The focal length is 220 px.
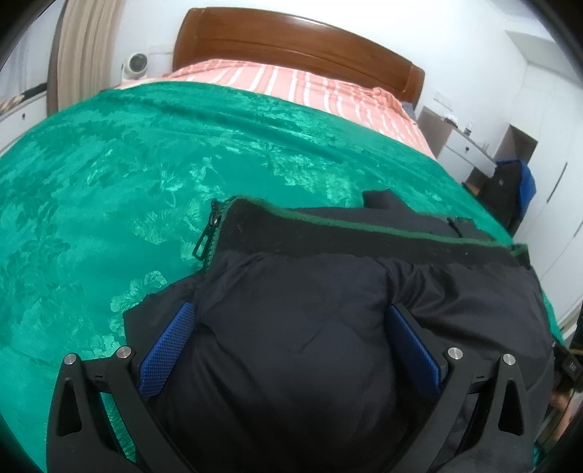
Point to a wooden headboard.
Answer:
[298, 40]

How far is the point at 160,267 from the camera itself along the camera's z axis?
14.4 centimetres

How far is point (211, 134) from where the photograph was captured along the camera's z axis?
0.33 meters

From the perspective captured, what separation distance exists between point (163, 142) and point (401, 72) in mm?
1797

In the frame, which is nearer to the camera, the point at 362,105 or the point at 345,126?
the point at 345,126

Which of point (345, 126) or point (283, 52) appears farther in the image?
point (283, 52)

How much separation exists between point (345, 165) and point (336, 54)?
4.593ft

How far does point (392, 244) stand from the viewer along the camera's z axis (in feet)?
0.47

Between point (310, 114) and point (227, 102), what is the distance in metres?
0.29

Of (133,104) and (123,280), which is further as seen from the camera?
(133,104)

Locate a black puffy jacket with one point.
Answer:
[364,254]

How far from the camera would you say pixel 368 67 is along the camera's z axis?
116.5 cm

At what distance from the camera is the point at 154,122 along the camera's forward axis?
31.7cm

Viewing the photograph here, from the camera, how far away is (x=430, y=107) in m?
1.42

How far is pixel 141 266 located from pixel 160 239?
0.03 meters

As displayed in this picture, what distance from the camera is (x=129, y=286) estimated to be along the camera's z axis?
0.12m

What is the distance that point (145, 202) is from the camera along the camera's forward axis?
185 millimetres

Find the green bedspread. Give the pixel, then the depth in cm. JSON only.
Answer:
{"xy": [109, 163], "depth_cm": 20.9}

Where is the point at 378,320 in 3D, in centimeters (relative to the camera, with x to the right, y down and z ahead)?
(4.5, 4.0, 10.3)

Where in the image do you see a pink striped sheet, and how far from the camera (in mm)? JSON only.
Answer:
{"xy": [291, 83], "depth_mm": 1001}

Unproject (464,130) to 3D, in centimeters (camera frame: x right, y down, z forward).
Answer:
(152.3, -98.1, 131.0)
